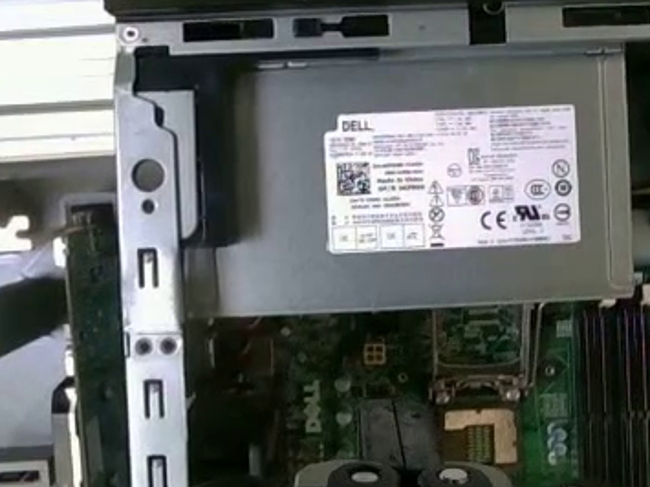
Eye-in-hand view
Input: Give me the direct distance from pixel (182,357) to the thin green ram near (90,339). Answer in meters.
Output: 0.123 m
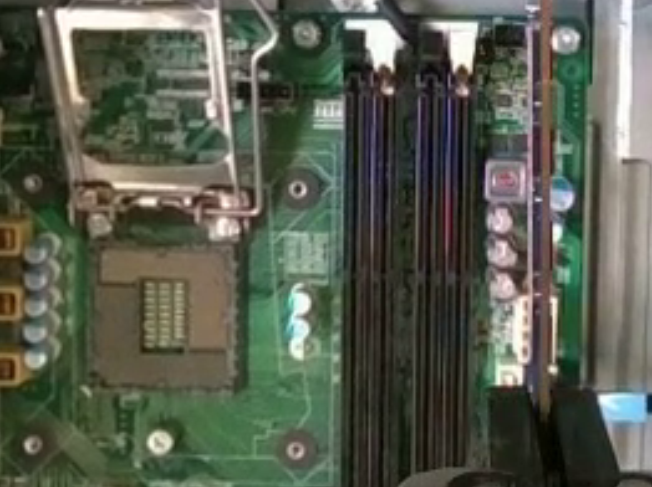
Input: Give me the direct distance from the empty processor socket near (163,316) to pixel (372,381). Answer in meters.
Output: 0.062 m
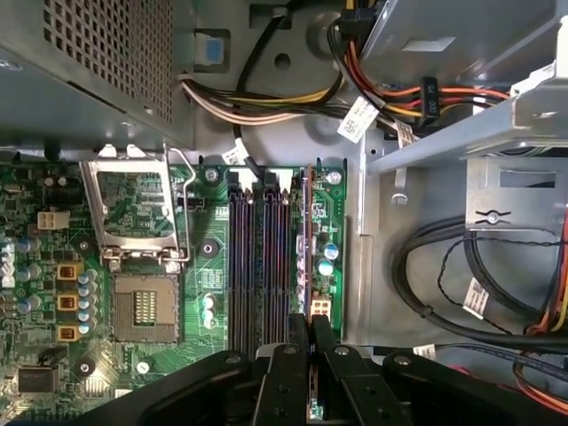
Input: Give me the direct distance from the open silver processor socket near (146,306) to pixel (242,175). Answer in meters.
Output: 0.099 m
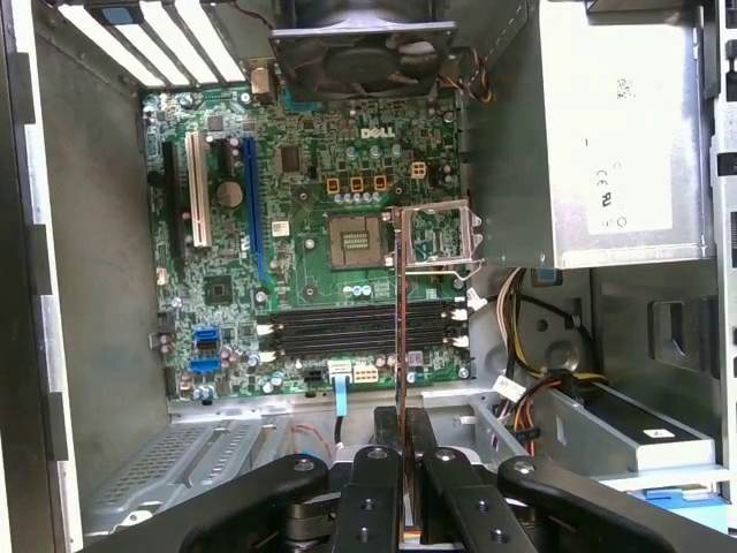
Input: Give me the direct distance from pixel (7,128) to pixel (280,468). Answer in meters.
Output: 0.201 m
